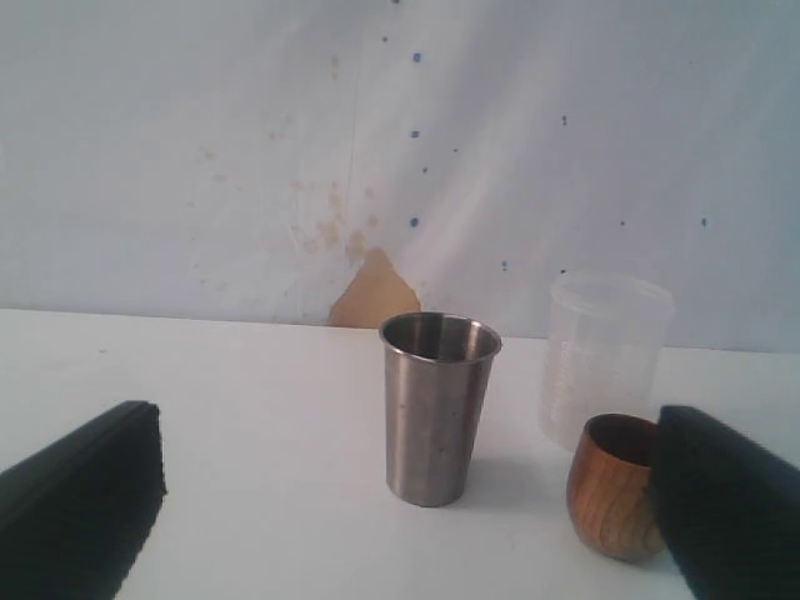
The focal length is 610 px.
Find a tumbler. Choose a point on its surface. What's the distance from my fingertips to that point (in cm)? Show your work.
Where the fingertips would meet: at (406, 437), depth ≈ 12.0 cm
Tumbler: at (439, 406), depth ≈ 41.2 cm
Forward = object depth − fingertip depth = 41.2 − 12.0 = 29.2 cm
Right of the fingertips ≈ 2.6 cm
Down from the fingertips ≈ 5.8 cm
Straight-line distance = √(forward² + right² + down²) = √(29.2² + 2.6² + 5.8²) = 29.9 cm
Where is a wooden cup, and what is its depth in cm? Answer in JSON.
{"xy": [614, 486], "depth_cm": 38.9}
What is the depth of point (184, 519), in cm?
42.0
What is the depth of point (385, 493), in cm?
46.1
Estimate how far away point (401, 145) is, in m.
0.697
